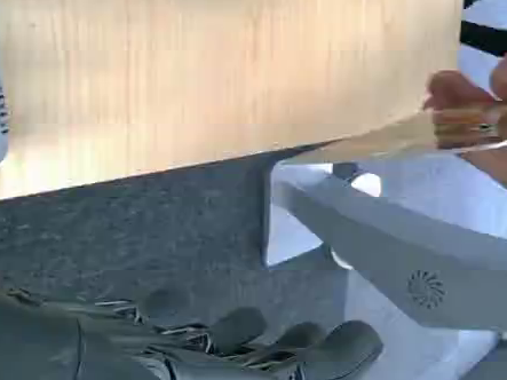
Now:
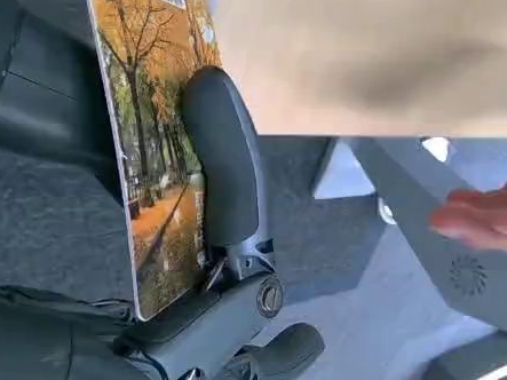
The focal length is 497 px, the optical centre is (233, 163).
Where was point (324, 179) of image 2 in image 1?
[270, 243]
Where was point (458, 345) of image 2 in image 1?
[464, 372]
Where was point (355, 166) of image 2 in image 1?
[295, 224]
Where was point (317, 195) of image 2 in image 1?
[269, 260]
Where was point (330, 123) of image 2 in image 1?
[171, 154]
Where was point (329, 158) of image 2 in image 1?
[268, 224]
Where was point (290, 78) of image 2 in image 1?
[113, 122]
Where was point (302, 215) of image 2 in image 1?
[263, 285]
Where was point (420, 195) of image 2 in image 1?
[360, 229]
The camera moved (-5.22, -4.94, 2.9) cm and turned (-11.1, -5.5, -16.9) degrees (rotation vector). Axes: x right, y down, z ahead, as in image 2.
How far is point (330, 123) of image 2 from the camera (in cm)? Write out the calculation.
In image 1: (171, 154)
Lens distortion: small
Without the rotation = (171, 154) rotated by (11.1, 5.5, 16.9) degrees = (237, 47)
Parallax in x = 237 - 330 = -93 px
Pixels from centre = 237 - 233 = 4 px
Depth = (focal length * move right - pixels from centre * move ahead) / parallax = (497 * (-5.22) - 4 * 2.9) / (-93) = (-2594.34 - 11.6) / (-93) = -2605.94 / (-93) = 28.0 cm
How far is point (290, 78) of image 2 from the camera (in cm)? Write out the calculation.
In image 1: (113, 122)
Lens distortion: small
Without the rotation = (113, 122) rotated by (11.1, 5.5, 16.9) degrees = (190, -2)
Parallax in x = 190 - 290 = -100 px
Pixels from centre = 190 - 233 = -43 px
Depth = (focal length * move right - pixels from centre * move ahead) / parallax = (497 * (-5.22) - (-43) * 2.9) / (-100) = (-2594.34 - (-124.7)) / (-100) = -2469.64 / (-100) = 24.7 cm
